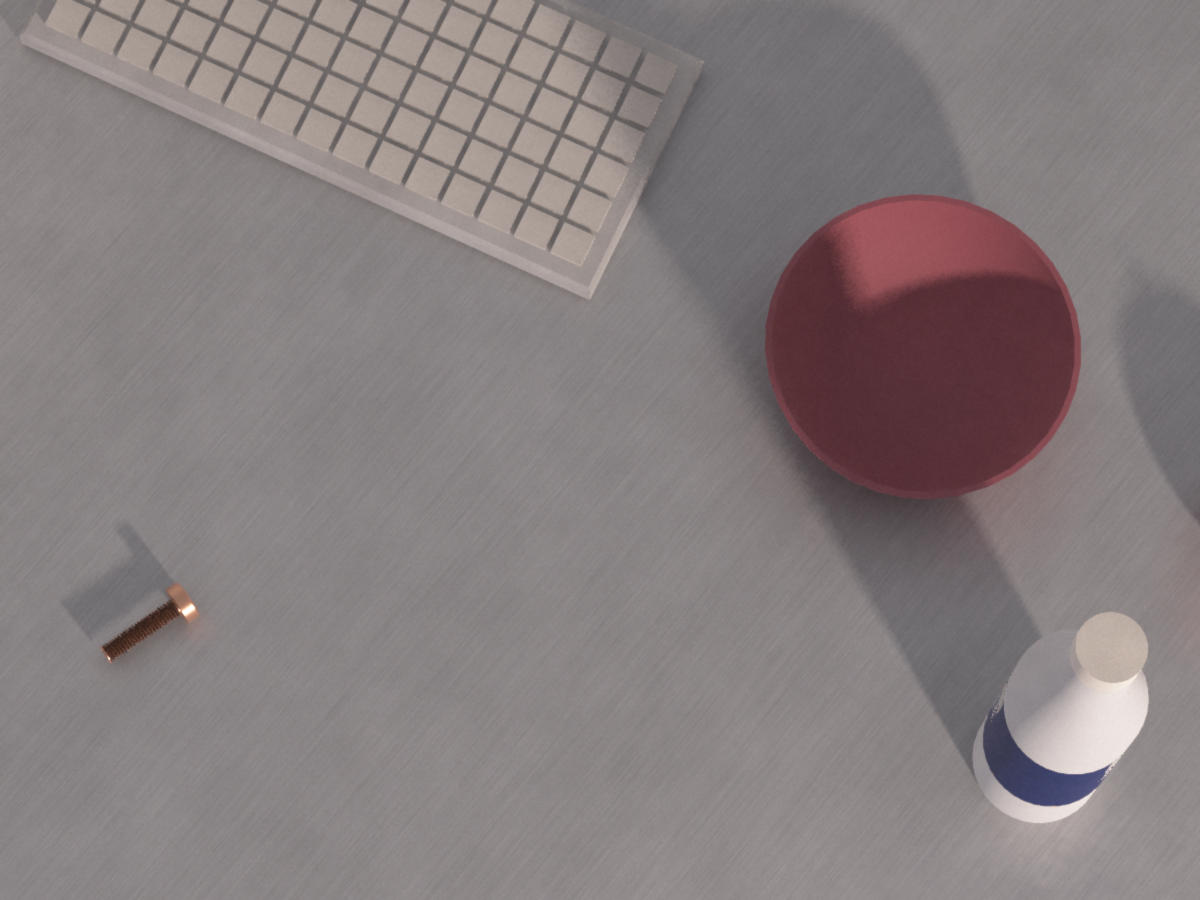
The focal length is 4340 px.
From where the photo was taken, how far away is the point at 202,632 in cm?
201.1

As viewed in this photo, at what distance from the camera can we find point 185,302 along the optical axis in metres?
2.054

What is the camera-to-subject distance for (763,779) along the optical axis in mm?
2003

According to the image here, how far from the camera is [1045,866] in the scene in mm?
1996

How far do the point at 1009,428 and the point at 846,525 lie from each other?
3.50 inches

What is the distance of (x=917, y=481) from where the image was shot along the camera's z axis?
79.59 inches

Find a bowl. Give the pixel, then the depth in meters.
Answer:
(923, 346), 2.057 meters

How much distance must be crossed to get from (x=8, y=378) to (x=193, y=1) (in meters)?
0.203

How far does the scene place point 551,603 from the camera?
6.631ft

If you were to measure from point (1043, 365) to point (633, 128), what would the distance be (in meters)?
0.225

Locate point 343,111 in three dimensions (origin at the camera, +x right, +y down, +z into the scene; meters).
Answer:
(-0.122, -0.161, 2.064)

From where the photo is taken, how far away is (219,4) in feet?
6.813

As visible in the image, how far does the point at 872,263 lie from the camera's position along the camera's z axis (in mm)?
2053

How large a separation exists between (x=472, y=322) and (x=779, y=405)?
160 mm

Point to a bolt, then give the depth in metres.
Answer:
(152,622), 1.998 metres

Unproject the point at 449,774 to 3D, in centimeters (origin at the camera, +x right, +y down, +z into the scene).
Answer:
(-6.9, 14.9, 199.8)
